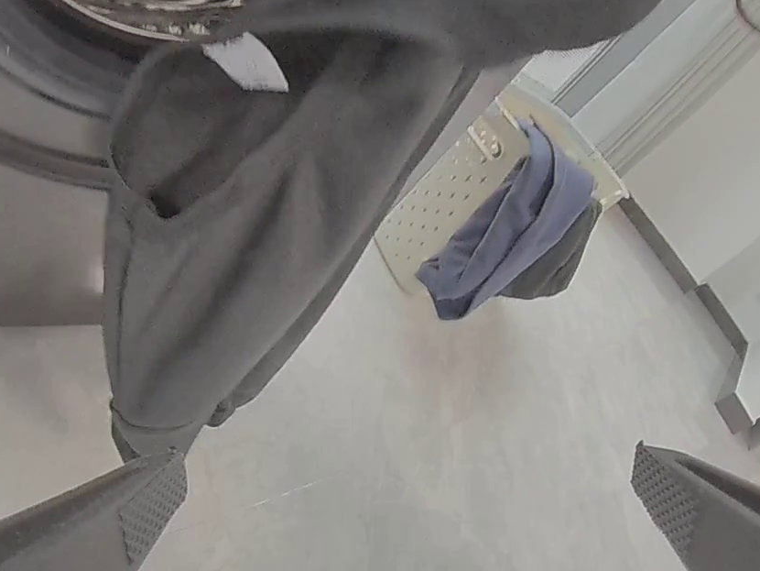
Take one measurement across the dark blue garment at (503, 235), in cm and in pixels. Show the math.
Real size: about 30.1 cm
Endpoints: (445, 319), (563, 152)
Apparent size = sqrt((563 - 445)^2 + (319 - 152)^2) = 204 px
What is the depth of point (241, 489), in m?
0.440
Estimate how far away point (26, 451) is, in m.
0.331
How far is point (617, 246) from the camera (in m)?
1.902
